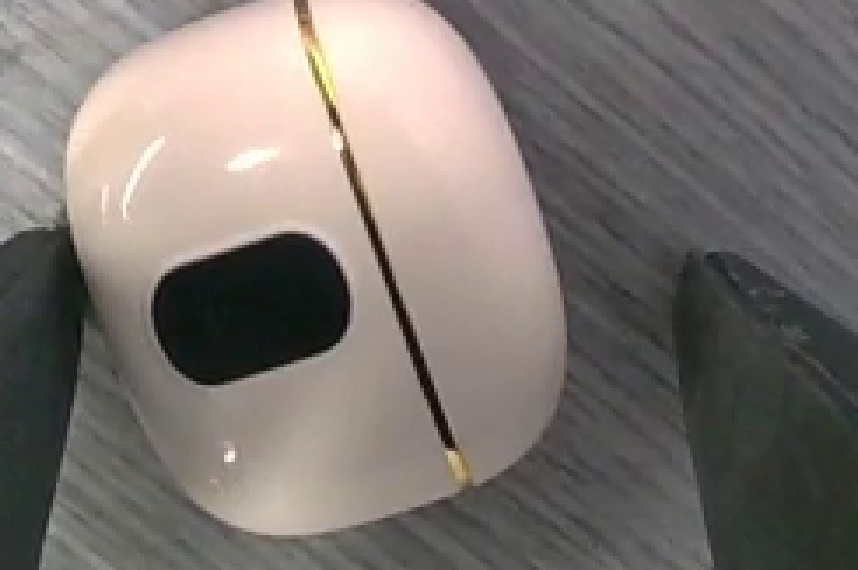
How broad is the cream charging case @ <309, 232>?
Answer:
about 0.046 m
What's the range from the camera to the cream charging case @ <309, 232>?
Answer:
about 0.134 m
